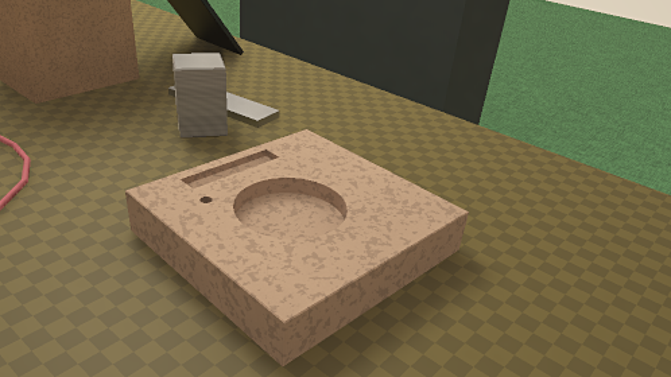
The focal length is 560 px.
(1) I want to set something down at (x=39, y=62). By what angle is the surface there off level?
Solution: 90 degrees.
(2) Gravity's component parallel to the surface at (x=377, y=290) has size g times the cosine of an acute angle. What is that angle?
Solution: 0 degrees.
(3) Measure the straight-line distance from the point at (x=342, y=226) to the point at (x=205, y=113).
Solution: 14.6 cm.
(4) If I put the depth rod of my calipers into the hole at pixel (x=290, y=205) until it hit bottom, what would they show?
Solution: 0.8 cm.
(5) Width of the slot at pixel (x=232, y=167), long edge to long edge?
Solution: 1.1 cm.
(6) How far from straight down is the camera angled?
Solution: 60 degrees.
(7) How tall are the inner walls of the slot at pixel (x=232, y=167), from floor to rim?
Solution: 0.4 cm.
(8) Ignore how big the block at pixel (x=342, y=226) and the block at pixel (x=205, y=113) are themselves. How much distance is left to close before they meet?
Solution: 5.5 cm.
